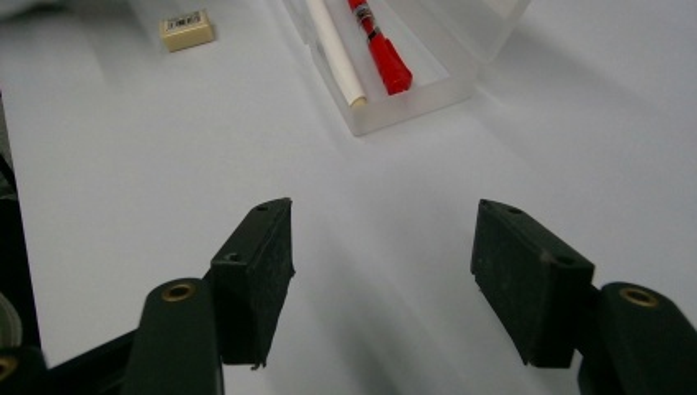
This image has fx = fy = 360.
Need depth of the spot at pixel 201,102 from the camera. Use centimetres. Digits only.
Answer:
21.3
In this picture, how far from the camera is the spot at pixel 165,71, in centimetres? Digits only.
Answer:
23.5
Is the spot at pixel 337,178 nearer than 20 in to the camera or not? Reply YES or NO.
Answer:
YES
